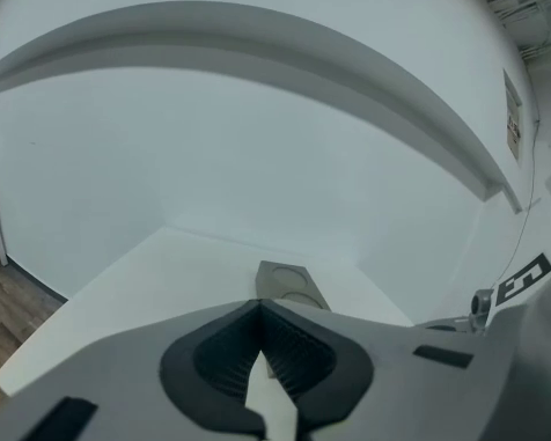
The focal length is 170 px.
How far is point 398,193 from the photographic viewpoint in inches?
26.28

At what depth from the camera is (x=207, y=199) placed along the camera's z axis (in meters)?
0.568

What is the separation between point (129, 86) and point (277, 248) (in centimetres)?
83.6

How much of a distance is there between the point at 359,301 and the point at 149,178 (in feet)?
2.595

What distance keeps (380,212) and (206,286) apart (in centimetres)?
69.2

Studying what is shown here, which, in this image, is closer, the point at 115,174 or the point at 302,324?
the point at 302,324

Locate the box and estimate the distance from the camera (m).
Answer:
[287,280], 0.376 m

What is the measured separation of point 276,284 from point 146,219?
538 millimetres

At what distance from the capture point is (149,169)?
0.507 meters

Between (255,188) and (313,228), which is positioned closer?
(255,188)

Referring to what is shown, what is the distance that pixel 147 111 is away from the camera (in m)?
0.452

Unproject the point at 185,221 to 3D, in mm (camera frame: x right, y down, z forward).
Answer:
(-321, 5, 577)

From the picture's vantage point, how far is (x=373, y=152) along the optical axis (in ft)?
1.982

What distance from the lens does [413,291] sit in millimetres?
863

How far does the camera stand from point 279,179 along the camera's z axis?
23.05 inches

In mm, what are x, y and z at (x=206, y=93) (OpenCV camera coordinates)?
(-219, -423, 471)

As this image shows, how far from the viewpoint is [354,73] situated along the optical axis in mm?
498

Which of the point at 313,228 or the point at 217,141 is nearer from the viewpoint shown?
the point at 217,141
